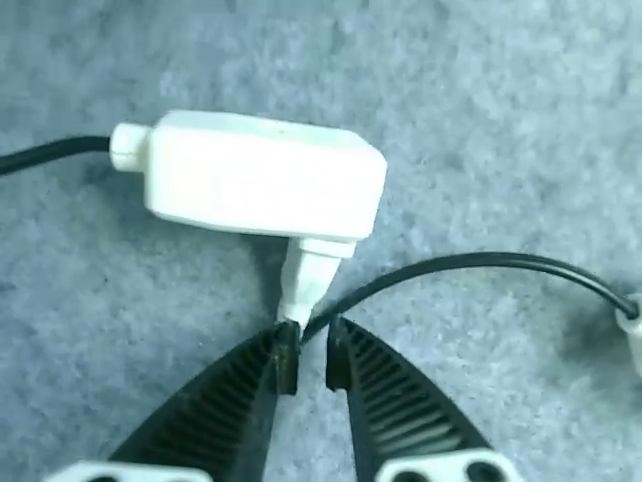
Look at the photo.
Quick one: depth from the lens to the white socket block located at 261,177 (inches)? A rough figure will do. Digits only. 3
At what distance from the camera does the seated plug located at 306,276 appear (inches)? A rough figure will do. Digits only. 4
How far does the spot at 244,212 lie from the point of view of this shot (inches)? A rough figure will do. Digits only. 3
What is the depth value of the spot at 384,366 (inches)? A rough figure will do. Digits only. 4
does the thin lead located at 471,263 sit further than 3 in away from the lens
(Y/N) Y.
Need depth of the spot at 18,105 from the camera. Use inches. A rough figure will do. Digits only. 4
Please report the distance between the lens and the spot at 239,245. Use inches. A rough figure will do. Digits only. 4
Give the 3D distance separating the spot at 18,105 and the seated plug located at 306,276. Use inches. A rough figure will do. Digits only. 3
